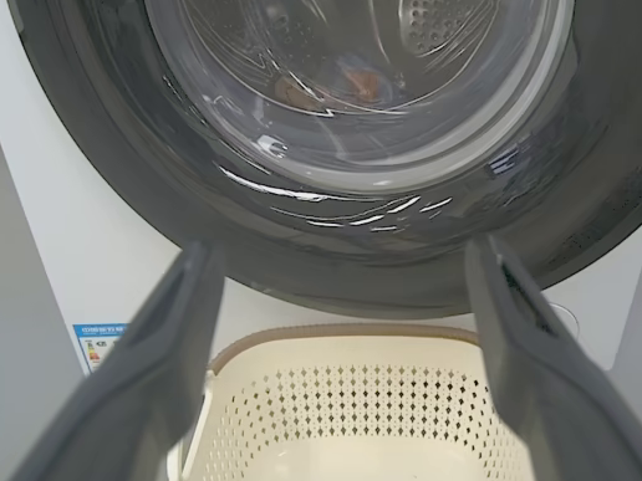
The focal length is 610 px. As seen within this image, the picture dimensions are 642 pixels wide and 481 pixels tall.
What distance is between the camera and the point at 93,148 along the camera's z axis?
1.479 feet

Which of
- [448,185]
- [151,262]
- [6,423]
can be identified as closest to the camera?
[448,185]

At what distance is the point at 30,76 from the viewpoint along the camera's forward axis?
0.44 m

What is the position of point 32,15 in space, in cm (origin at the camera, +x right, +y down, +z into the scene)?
(-18.8, -14.5, 39.1)

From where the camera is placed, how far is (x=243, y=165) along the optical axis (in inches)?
18.53

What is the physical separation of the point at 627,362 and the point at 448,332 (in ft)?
0.82

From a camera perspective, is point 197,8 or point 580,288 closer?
point 197,8

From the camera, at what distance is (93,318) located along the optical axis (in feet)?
1.96

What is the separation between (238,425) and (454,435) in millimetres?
206

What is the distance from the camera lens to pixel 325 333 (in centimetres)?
58.3

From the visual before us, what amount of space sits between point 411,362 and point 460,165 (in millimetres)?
243

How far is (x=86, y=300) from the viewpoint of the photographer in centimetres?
58.1

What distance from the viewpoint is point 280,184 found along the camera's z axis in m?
0.47

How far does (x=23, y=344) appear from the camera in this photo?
29.92 inches

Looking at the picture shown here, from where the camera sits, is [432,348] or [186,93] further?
[432,348]

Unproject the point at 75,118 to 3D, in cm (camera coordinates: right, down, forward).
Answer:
(-17.4, -8.6, 43.6)

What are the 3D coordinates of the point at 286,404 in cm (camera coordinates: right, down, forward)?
(-3.1, 15.6, 61.3)

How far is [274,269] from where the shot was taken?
0.47 metres

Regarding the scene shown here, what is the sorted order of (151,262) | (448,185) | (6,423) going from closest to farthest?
(448,185) → (151,262) → (6,423)

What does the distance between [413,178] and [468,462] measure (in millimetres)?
305

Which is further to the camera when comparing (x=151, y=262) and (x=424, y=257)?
(x=151, y=262)

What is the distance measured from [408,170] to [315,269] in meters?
0.10

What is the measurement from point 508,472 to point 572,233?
0.803 ft
